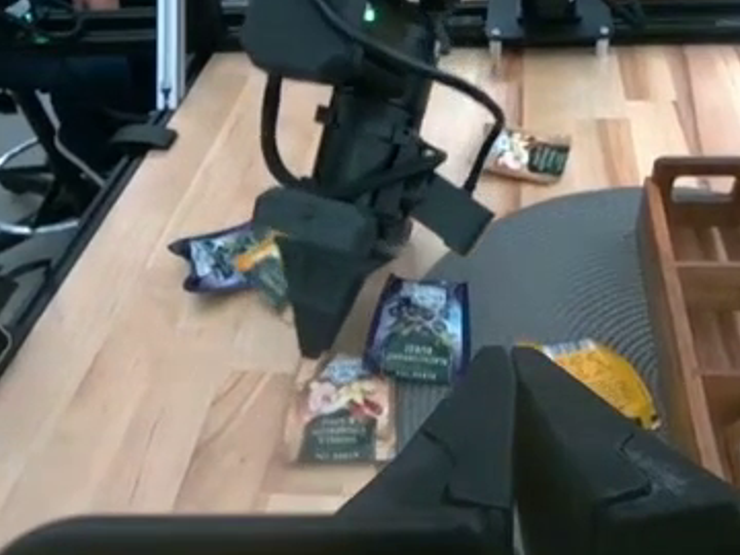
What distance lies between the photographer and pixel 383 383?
15.80 inches

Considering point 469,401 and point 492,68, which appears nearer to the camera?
point 469,401

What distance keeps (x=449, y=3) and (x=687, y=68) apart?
1.194ft

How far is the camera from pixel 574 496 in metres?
0.067

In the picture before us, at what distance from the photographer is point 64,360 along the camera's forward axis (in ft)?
1.513

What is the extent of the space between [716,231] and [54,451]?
17.50 inches

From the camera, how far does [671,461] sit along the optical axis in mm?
65

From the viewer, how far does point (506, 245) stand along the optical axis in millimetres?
472

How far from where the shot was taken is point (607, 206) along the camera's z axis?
1.594ft

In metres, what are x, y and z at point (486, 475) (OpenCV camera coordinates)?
(0.011, 0.019, 0.064)

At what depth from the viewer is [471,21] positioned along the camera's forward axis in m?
0.682

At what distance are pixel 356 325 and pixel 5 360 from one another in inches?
9.00

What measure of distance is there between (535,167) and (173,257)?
289 mm

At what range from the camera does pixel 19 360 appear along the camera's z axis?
0.467 m

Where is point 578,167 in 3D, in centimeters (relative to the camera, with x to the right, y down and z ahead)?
(17.0, -8.9, 52.4)

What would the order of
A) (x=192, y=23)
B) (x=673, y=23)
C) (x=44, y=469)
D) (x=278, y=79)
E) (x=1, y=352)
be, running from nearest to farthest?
1. (x=278, y=79)
2. (x=44, y=469)
3. (x=1, y=352)
4. (x=673, y=23)
5. (x=192, y=23)

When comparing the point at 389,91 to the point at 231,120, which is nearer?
the point at 389,91

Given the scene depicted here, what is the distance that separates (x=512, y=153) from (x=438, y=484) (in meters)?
0.505

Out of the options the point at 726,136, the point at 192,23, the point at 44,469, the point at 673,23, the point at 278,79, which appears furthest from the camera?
the point at 192,23

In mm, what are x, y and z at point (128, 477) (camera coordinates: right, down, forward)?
(-133, 112, 393)

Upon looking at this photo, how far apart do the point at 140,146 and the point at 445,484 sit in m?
0.615

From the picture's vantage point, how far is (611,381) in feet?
1.199

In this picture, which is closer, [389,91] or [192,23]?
[389,91]
